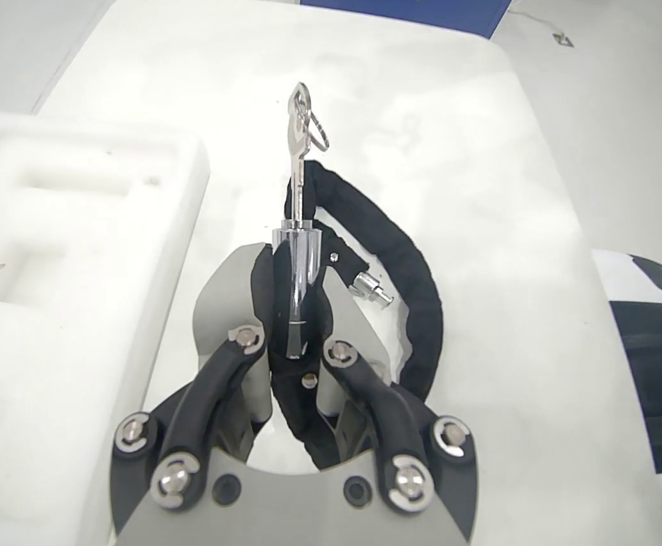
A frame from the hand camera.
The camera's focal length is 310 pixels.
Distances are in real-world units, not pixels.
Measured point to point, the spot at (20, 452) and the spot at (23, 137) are 26 cm apart.
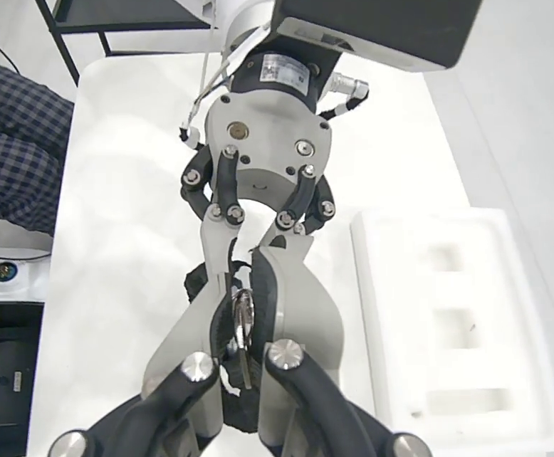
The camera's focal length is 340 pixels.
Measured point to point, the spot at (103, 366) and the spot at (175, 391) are 38 cm apart.
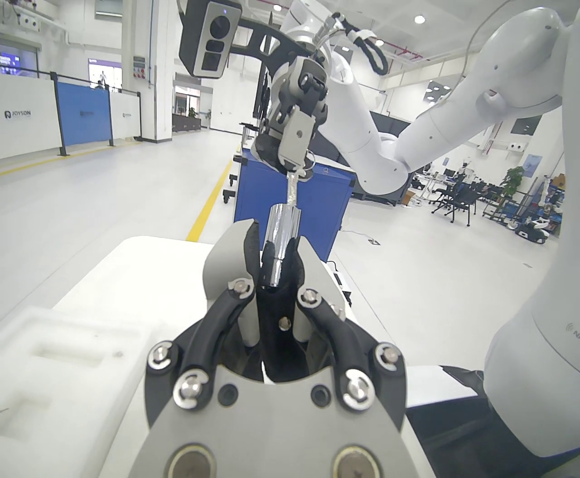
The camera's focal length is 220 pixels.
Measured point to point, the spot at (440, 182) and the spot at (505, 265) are 348 cm apart.
